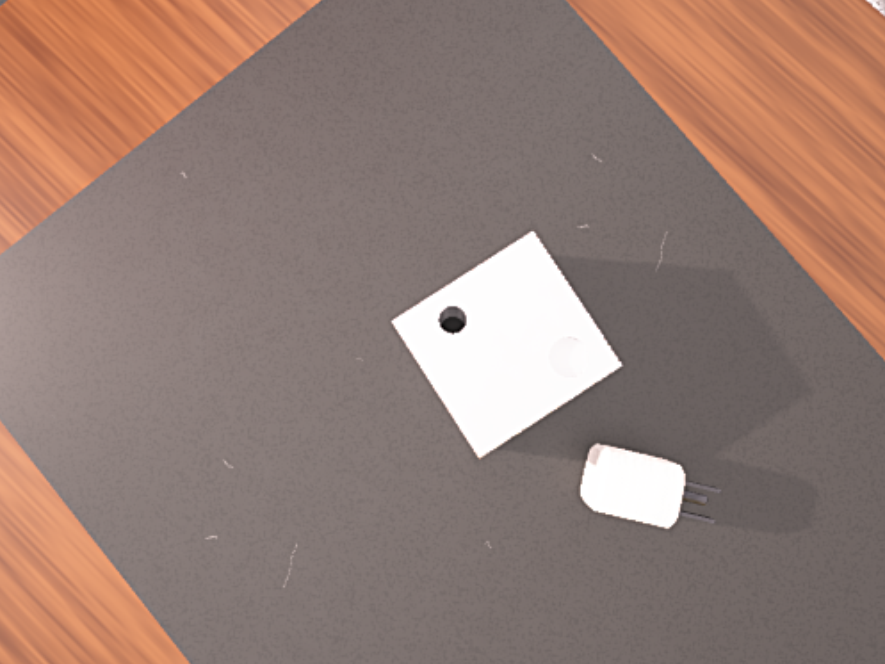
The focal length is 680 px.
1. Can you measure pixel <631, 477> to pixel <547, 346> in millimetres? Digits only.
64
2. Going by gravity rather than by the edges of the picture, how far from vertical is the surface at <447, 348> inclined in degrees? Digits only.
90
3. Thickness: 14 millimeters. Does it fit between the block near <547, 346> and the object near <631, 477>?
Yes.
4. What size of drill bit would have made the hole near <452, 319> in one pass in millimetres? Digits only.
11
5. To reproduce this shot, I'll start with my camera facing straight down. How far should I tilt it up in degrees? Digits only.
4
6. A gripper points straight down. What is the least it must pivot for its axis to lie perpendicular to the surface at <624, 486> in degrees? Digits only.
0
